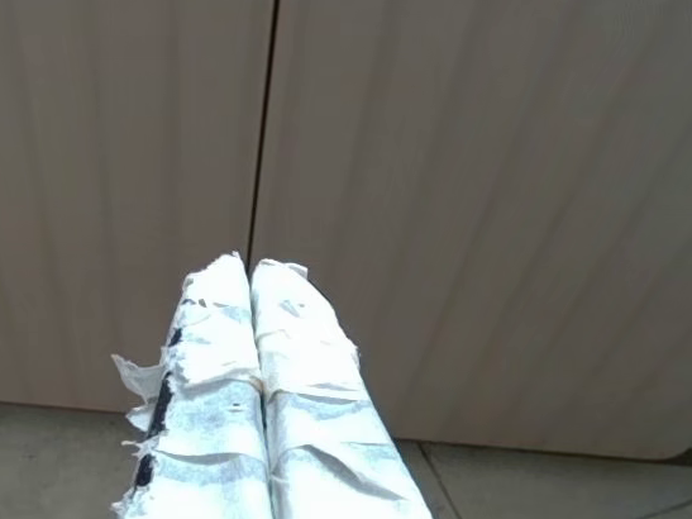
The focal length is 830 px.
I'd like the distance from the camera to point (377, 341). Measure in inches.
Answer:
27 inches.
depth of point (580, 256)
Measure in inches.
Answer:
24 inches.
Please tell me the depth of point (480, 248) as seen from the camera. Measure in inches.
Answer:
24 inches.
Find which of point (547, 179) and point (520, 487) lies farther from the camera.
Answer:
Point (520, 487).
